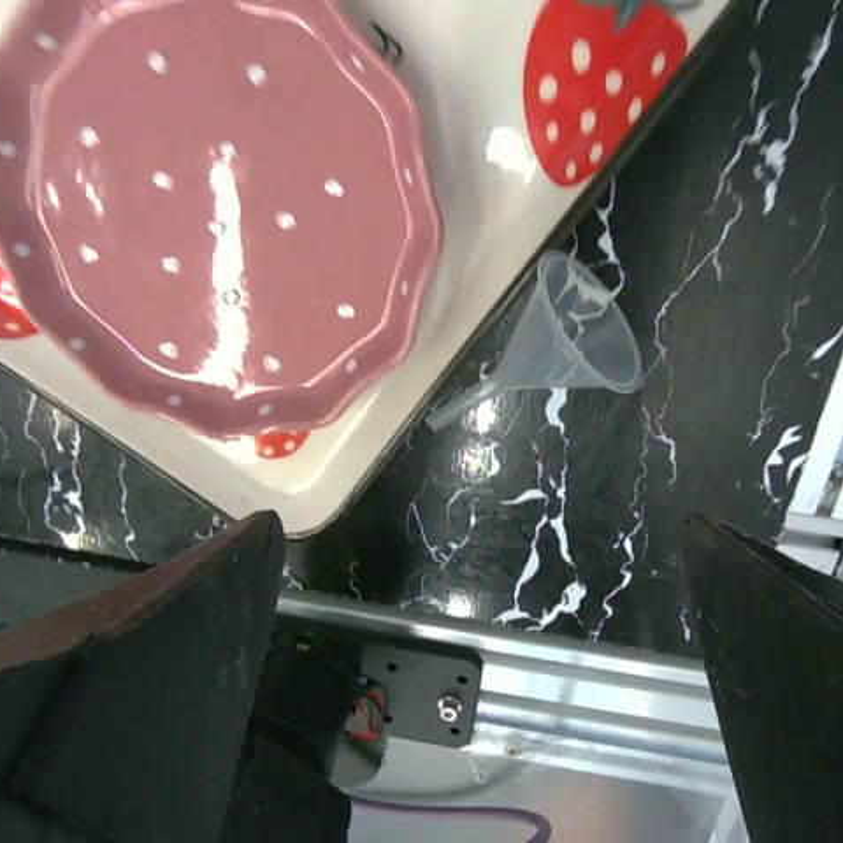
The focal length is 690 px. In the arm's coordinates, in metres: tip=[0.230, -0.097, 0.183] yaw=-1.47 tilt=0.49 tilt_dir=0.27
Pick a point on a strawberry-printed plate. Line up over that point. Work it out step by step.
Strawberry-printed plate: at (533, 92)
Where the gripper would land: (513, 341)
Offset right in the picture ≈ 0.005 m
Offset up in the picture ≈ 0.094 m
Picture right, in the arm's axes = (cos(yaw), sin(yaw)) = (cos(-1.47), sin(-1.47)) = (0.101, -0.995)
Picture up, in the arm's axes = (-sin(yaw), cos(yaw)) = (0.995, 0.101)
Move = offset right * picture right + offset up * picture up = 0.005 * (0.101, -0.995) + 0.094 * (0.995, 0.101) = (0.094, 0.005) m
New position = tip + move = (0.230, -0.097) + (0.094, 0.005) = (0.324, -0.092) m
Distance to move = sqrt(0.094^2 + 0.005^2) = 0.094 m
Lined up before the move (within 0.02 m)? 0.094 >= 0.02, so no
